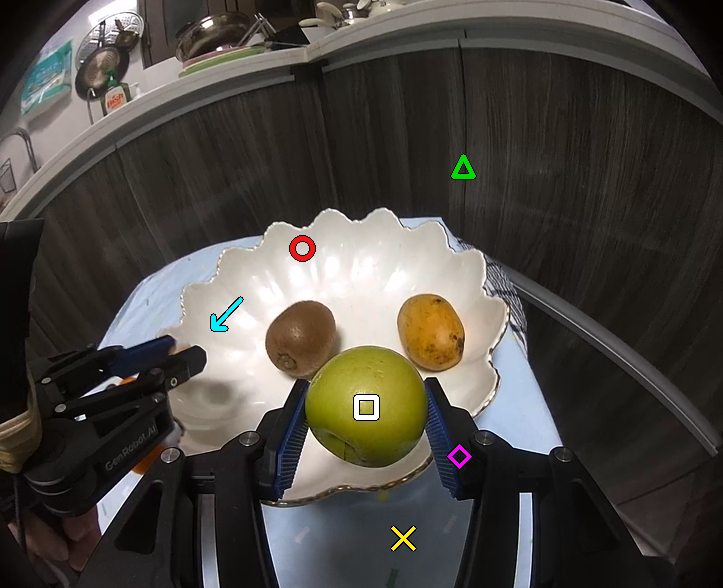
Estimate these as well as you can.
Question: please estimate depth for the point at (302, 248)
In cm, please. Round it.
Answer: 31 centimetres.

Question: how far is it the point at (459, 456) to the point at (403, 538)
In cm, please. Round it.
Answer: 12 centimetres.

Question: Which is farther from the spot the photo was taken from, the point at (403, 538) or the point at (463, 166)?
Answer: The point at (463, 166).

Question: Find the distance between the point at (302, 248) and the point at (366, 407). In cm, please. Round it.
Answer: 25 centimetres.

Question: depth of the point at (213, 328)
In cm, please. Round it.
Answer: 25 centimetres.

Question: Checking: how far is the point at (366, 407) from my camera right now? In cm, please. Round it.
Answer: 9 centimetres.

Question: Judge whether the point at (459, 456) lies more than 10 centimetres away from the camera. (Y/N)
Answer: N.

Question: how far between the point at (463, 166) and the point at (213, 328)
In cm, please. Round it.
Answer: 38 centimetres.

